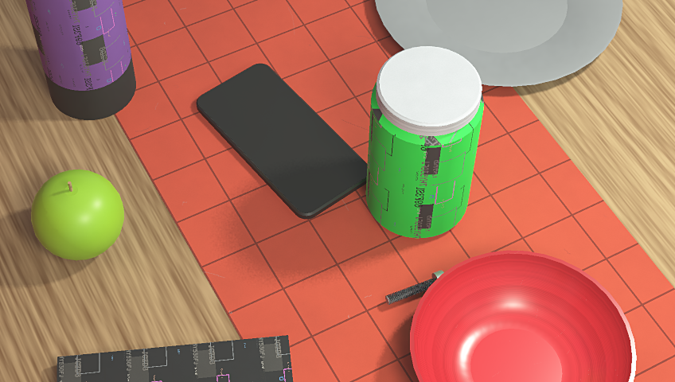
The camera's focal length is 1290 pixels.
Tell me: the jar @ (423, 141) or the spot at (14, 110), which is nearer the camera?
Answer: The jar @ (423, 141)
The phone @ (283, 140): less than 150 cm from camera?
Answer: Yes
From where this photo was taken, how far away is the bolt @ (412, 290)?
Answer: 101.5 cm
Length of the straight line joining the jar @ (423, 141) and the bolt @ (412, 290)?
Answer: 13.2 cm
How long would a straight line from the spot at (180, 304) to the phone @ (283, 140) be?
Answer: 17.6 cm
